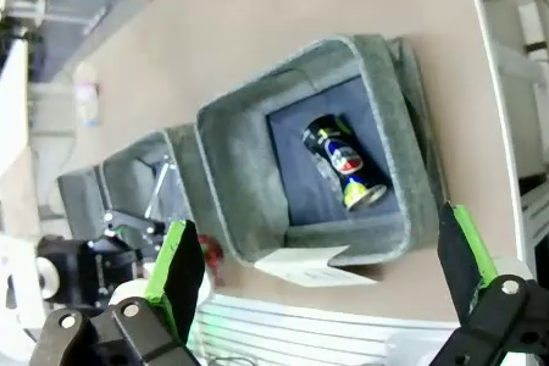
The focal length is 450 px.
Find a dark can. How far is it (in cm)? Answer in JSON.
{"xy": [330, 137], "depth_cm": 51.0}
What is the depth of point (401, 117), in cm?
41.4
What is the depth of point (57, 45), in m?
3.609
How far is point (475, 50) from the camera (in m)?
0.437
